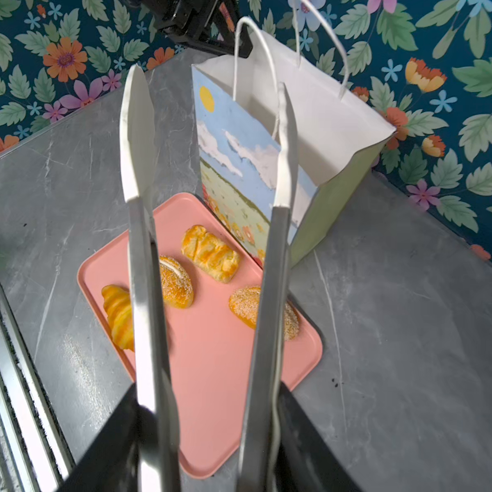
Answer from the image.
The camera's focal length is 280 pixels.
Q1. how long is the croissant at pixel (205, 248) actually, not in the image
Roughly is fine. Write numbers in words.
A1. Four inches

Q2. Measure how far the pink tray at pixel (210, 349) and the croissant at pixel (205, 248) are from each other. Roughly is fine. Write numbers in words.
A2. Six inches

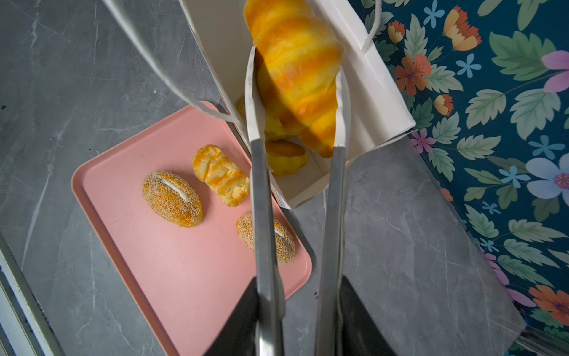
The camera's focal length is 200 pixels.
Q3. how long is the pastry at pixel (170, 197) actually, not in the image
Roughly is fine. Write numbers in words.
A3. Four inches

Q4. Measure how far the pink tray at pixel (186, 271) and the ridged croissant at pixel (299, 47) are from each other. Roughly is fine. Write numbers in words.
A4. Fifteen inches

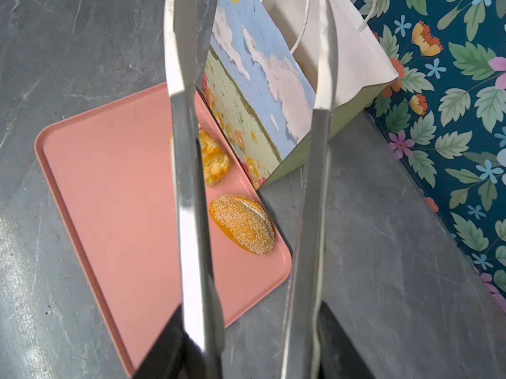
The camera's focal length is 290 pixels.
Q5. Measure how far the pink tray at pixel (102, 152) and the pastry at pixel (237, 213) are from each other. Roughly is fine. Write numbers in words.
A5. Nine inches

